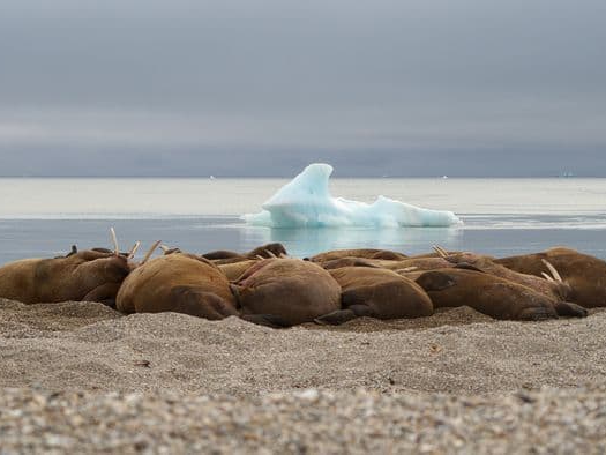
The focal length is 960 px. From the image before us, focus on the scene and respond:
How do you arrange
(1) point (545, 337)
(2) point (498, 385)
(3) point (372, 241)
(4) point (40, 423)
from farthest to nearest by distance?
(3) point (372, 241)
(1) point (545, 337)
(2) point (498, 385)
(4) point (40, 423)

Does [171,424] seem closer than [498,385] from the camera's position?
Yes

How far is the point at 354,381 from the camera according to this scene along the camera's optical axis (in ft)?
21.1

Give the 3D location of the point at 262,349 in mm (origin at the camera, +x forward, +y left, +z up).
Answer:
(7976, 334, -1008)

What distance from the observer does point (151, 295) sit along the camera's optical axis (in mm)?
9751

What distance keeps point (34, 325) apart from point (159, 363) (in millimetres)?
2596

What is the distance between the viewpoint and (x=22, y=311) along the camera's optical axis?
409 inches

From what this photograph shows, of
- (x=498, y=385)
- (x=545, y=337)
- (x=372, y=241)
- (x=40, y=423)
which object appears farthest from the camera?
(x=372, y=241)

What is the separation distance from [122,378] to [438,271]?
4.56m

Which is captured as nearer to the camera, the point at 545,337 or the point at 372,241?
the point at 545,337

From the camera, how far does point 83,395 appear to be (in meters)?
4.16

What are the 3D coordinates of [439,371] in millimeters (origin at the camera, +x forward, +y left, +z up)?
(6718, -955, -1008)

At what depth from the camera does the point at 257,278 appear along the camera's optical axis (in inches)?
395

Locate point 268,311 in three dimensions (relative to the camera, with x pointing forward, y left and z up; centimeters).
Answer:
(955, 34, -83)

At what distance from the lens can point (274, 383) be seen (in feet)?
21.7

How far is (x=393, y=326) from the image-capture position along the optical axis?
30.8 ft

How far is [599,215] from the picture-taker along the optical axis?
41.4 m

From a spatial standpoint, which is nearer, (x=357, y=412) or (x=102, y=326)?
(x=357, y=412)

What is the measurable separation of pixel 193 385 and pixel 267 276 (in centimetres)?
342

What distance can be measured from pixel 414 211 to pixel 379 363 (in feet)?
76.3

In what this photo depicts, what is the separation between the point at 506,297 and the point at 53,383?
5.10 m

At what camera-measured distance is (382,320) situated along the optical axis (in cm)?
971

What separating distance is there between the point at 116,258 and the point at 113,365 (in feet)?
14.2
